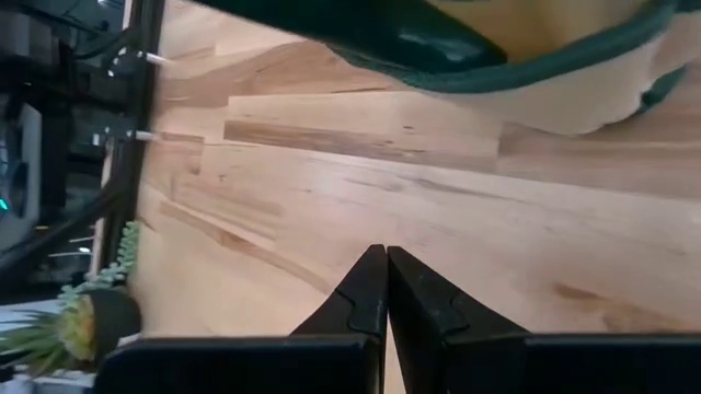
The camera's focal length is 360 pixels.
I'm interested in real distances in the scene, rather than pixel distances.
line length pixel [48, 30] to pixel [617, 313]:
59.6 cm
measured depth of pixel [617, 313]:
14.5 cm
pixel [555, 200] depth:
16.3 cm
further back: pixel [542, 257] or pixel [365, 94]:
pixel [365, 94]
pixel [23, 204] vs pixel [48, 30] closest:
pixel [48, 30]
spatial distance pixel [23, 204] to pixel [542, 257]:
98.3 cm
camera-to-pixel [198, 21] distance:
41.9 cm
